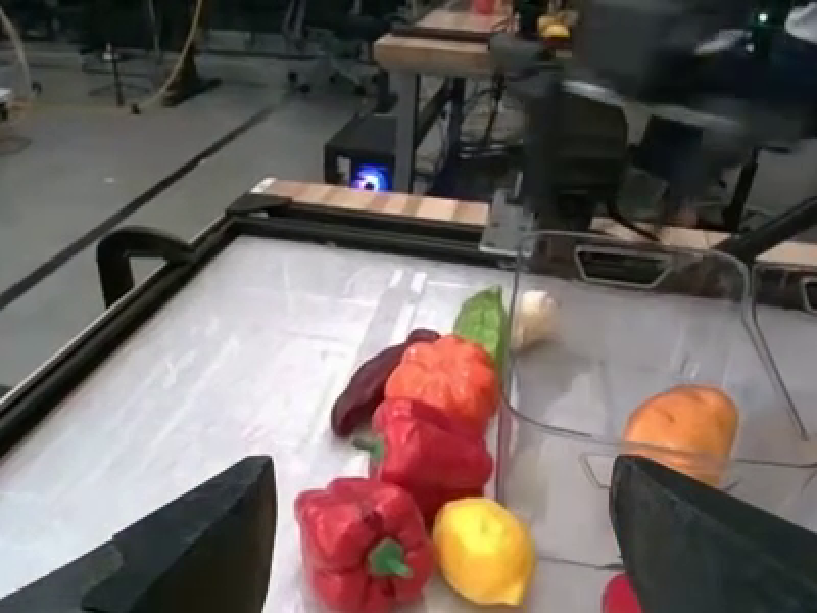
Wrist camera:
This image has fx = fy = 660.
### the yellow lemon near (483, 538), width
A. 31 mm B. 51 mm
B

